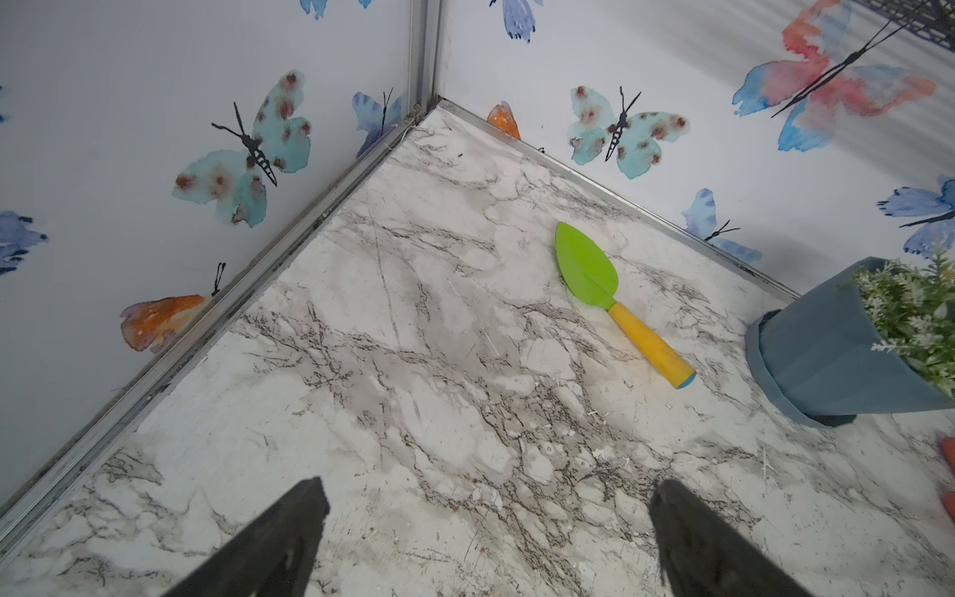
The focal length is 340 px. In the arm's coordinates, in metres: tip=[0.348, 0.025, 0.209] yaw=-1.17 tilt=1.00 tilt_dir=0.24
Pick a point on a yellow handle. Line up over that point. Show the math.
Yellow handle: pixel (661, 355)
Spot straight below the gripper: (421, 501)
Error right in the image ≈ 0.230 m
Error up in the image ≈ 0.122 m
Image right, in the arm's axes = (cos(yaw), sin(yaw)) = (cos(-1.17), sin(-1.17)) = (0.390, -0.921)
Image up, in the arm's axes = (-sin(yaw), cos(yaw)) = (0.921, 0.390)
Move = error right × image right + error up × image up = 0.230 × (0.390, -0.921) + 0.122 × (0.921, 0.390) = (0.202, -0.164) m
Goal = tip + move = (0.348, 0.025) + (0.202, -0.164) = (0.550, -0.139) m
Distance to move = √(0.202² + (-0.164)²) = 0.260 m
Lined up before the move (within 0.02 m)? 0.260 ≥ 0.02, so no
